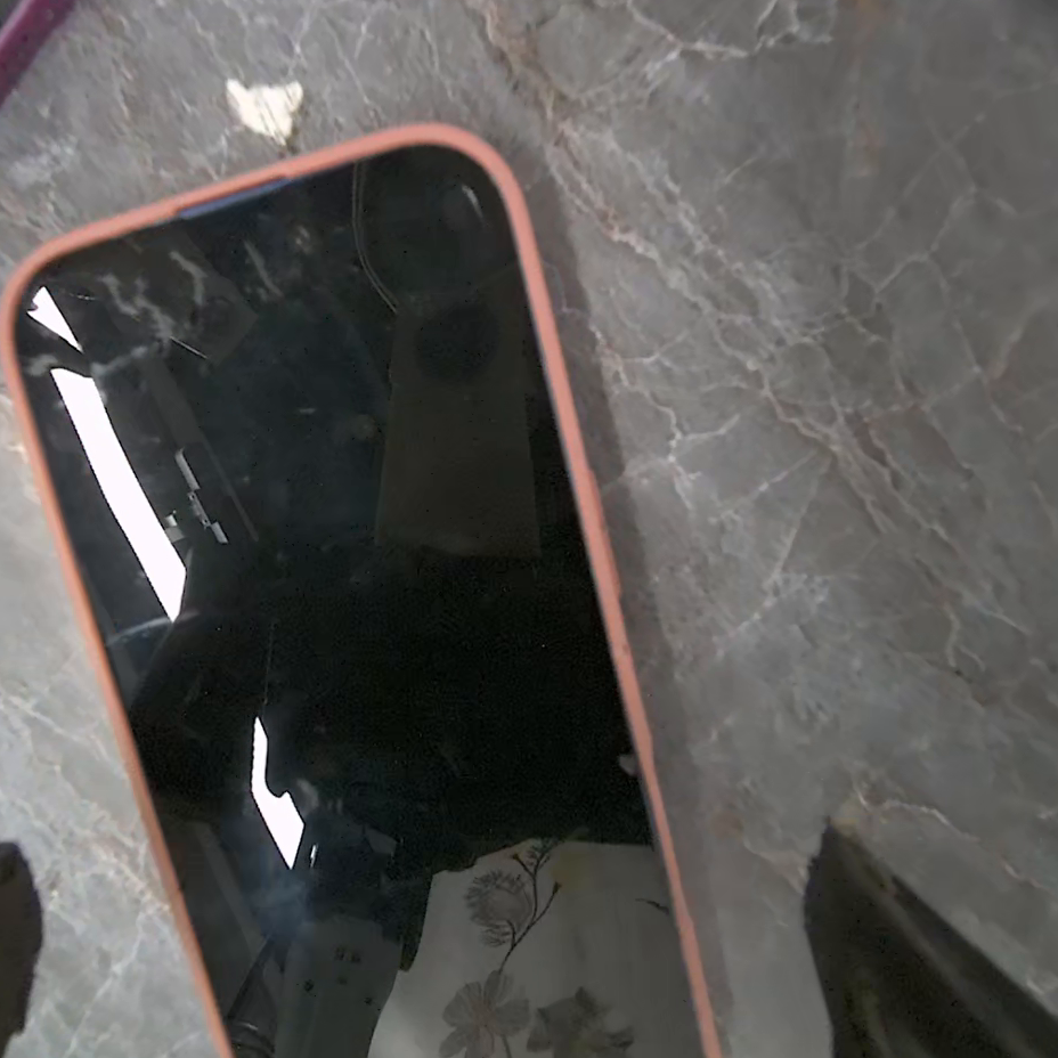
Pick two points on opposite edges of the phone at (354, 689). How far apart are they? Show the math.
Physical size ≈ 7.4 cm
Opposite edges: (121, 748), (622, 623)
Size in the image = √((622 - 121)² + (748 - 623)²) = 516 px
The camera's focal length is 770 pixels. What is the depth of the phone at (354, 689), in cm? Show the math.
Distance from the camera = focal length × physical size / size in the image = 770 × 7.4 / 516 = 11.0 cm
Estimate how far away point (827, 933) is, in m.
0.091
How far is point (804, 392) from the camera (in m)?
0.114
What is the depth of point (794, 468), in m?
0.115
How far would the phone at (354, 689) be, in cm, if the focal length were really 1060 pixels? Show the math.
Distance from the camera = focal length × physical size / size in the image = 1060 × 7.4 / 516 = 15.2 cm
